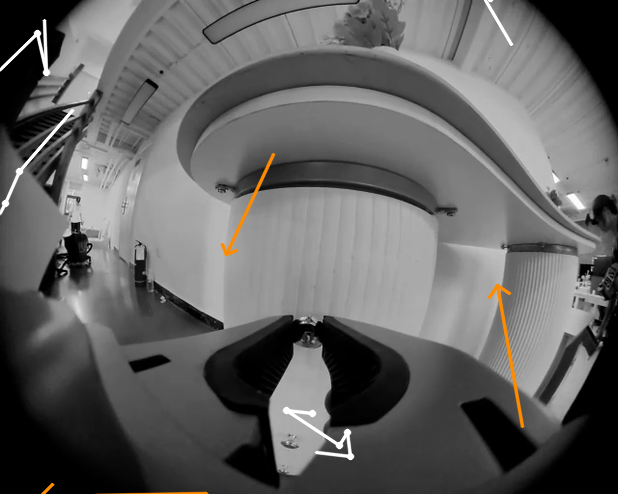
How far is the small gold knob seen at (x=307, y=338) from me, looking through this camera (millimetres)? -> Maybe 100 mm.
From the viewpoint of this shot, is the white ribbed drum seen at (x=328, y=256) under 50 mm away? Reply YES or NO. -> NO
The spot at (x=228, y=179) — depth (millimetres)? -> The spot at (x=228, y=179) sits about 163 mm away.
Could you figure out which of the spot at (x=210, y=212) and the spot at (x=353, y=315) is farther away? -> It's the spot at (x=210, y=212).
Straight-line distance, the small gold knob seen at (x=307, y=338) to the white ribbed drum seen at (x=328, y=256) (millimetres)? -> 67 mm
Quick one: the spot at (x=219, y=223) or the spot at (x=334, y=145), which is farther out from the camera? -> The spot at (x=219, y=223) is the more distant one.
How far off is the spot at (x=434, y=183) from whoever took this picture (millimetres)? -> 121 mm, roughly.
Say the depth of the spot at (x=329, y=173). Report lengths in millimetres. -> About 120 mm from the camera.
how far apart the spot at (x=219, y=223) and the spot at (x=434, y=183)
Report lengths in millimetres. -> Straight line: 978 mm.
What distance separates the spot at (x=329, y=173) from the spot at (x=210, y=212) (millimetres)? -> Straight line: 994 mm.
